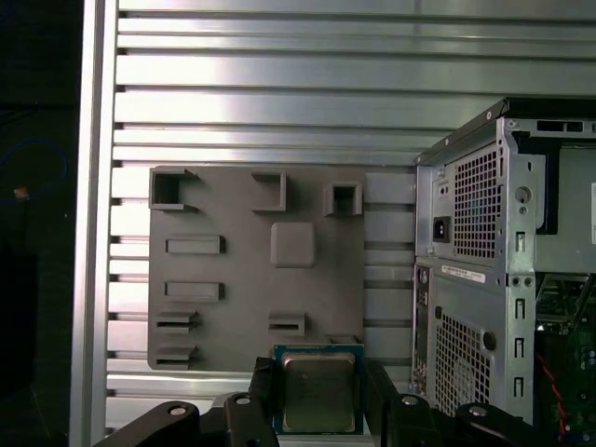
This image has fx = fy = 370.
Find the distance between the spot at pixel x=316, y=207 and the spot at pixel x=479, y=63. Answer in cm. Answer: approx. 23.1 cm
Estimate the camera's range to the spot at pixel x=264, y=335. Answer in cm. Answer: approx. 37.3 cm
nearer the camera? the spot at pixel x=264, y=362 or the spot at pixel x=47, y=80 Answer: the spot at pixel x=264, y=362
